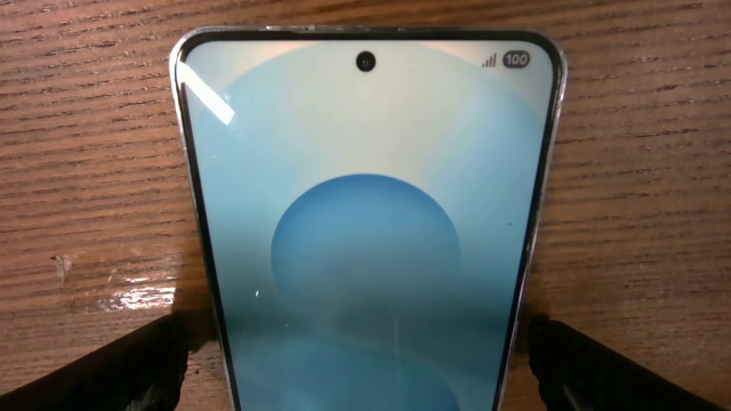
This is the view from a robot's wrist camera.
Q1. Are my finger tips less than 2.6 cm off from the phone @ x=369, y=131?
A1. No.

